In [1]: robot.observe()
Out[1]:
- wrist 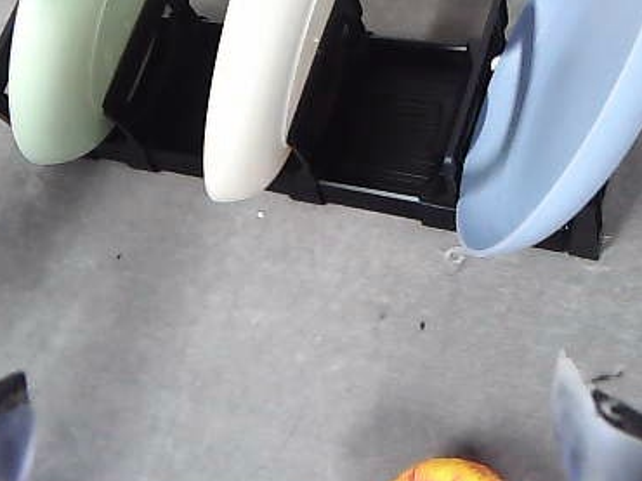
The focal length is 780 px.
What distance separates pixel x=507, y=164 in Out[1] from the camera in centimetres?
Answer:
That's 43.8 cm.
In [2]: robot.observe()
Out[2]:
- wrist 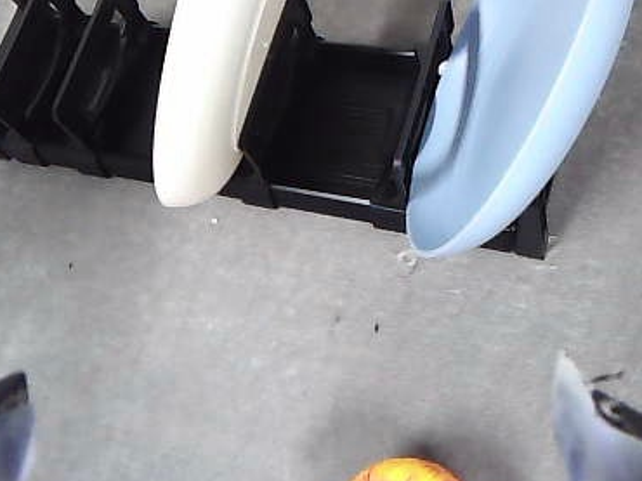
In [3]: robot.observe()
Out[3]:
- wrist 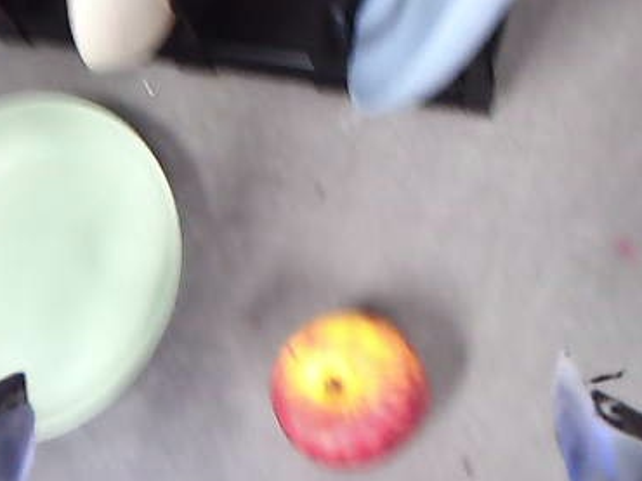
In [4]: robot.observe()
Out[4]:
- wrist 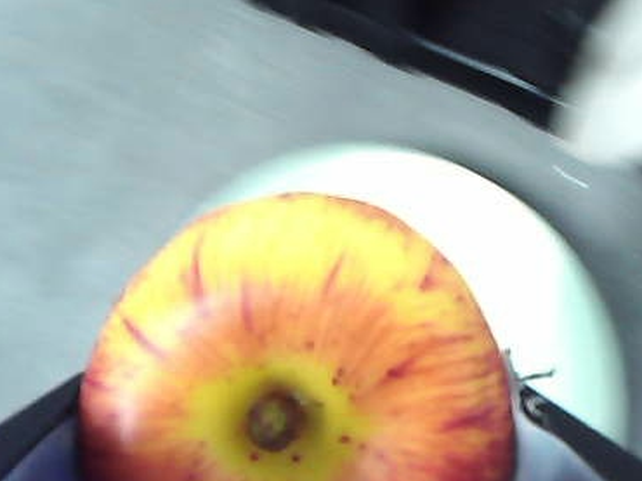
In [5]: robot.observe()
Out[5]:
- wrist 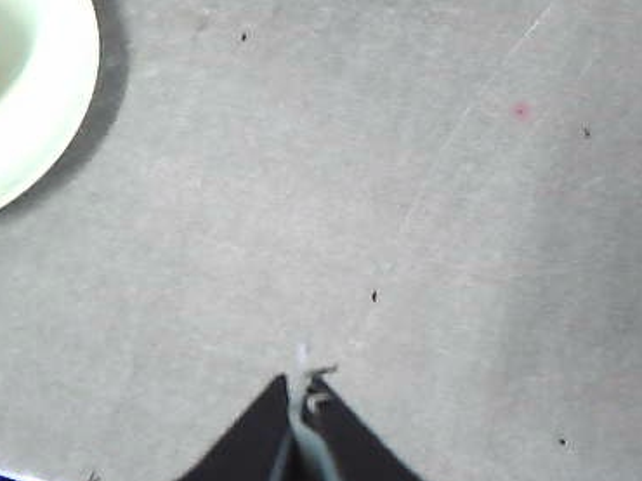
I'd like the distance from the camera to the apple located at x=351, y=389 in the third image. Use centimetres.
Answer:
Looks like 34.4 cm.
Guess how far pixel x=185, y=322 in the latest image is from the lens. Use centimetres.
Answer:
About 39.0 cm.
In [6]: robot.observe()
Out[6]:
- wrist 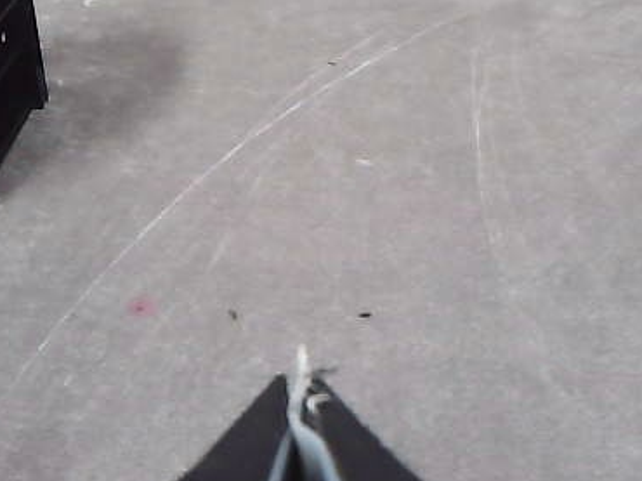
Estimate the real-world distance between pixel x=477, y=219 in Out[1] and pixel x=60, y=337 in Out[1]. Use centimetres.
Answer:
Estimated: 28.8 cm.
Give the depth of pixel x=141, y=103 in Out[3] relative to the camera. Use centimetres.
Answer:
Roughly 47.2 cm.
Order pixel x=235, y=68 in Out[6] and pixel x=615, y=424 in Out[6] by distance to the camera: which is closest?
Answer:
Pixel x=615, y=424 in Out[6] sits closer.
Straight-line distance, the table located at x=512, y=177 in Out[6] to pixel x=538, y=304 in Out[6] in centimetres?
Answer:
Around 10.1 cm.
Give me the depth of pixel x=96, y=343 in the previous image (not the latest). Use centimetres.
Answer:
Looks like 38.5 cm.
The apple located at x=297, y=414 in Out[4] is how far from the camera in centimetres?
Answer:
11.6 cm.
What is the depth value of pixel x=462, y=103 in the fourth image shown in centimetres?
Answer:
The camera is 36.8 cm from pixel x=462, y=103 in the fourth image shown.
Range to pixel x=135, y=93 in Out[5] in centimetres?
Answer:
42.7 cm from the camera.
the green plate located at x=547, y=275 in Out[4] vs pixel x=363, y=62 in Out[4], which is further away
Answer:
Pixel x=363, y=62 in Out[4] is further away.
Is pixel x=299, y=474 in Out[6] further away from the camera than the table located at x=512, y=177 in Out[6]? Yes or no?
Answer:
No.
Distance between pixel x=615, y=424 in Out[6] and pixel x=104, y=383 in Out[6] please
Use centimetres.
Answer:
About 18.0 cm.
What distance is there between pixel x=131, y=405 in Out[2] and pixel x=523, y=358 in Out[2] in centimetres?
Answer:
~23.1 cm
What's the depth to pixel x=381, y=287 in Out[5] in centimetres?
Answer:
The depth is 39.9 cm.
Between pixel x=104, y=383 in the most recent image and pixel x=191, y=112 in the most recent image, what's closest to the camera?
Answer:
Pixel x=104, y=383 in the most recent image is closer to the camera.
